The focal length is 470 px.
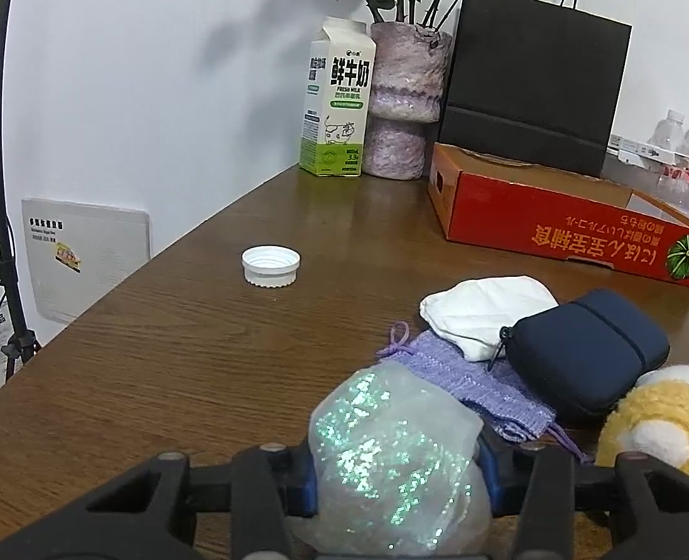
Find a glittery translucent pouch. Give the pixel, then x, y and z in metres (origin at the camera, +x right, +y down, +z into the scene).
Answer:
(394, 452), at (0.012, 0.044, 0.113)

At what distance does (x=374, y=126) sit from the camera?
69.8 cm

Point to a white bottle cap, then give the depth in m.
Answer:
(272, 264), 0.326 m

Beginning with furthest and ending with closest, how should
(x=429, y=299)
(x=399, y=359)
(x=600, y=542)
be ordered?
(x=429, y=299), (x=399, y=359), (x=600, y=542)

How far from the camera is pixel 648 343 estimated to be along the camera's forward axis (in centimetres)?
25.0

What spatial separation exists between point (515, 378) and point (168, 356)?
0.19 metres

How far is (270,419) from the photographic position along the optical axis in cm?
20.8

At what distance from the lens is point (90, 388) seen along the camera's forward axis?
211 mm

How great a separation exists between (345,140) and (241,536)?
0.65m

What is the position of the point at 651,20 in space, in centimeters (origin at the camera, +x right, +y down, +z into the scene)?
(52.6, -48.6, 61.4)

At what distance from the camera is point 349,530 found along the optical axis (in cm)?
10.6

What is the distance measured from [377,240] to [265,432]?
0.905ft

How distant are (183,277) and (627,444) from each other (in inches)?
11.75

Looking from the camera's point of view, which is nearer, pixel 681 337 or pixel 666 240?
pixel 681 337

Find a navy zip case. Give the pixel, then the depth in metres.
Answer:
(591,348), 0.229 metres

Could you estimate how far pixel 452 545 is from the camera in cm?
10.2

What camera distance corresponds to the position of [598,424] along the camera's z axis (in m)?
0.21

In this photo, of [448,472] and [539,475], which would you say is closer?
[539,475]

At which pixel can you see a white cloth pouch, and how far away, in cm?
[487, 305], 29.4 cm

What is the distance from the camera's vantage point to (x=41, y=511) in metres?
0.14

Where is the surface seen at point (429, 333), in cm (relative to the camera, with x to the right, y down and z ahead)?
(5.1, 3.2, 27.8)

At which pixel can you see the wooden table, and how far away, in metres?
(168, 334), 0.265 metres

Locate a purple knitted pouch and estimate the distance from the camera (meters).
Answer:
[470,380], 0.235 meters
